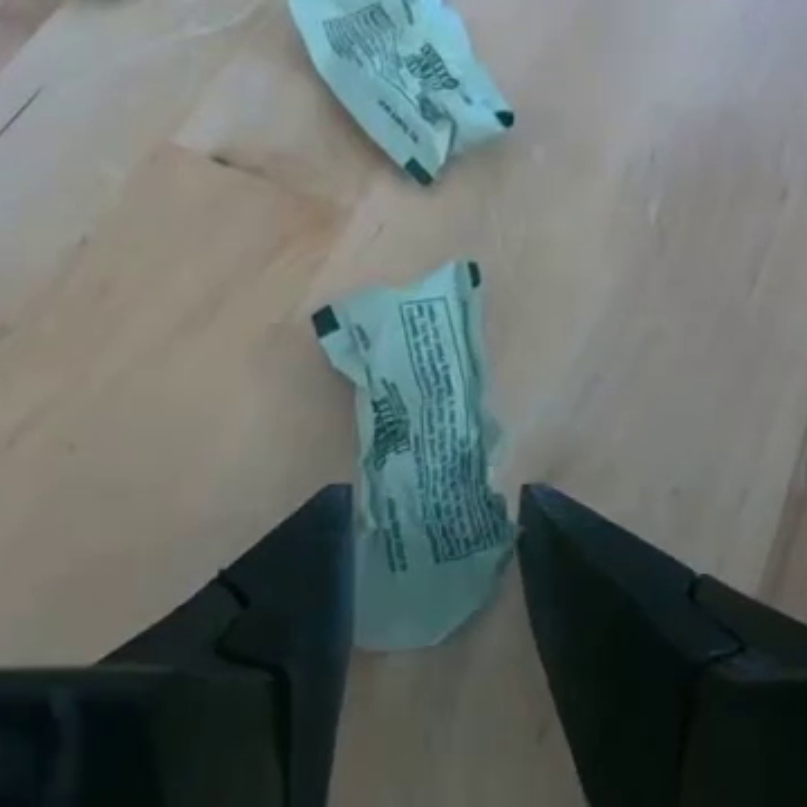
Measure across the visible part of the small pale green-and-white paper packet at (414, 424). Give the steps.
True span ≈ 5.7 cm
Edges: (397, 290), (441, 637)
Span in the image = sqrt((441 - 397)^2 + (637 - 290)^2) = 350 px
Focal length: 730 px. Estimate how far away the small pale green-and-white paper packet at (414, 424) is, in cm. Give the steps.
Distance from the camera = focal length * true span / span in the image = 730 * 5.7 / 350 = 11.9 cm
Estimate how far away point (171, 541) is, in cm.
11.5
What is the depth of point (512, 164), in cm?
14.1
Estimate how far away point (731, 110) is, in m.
0.144
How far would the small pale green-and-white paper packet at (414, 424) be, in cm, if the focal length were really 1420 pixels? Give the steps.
Distance from the camera = focal length * true span / span in the image = 1420 * 5.7 / 350 = 23.1 cm
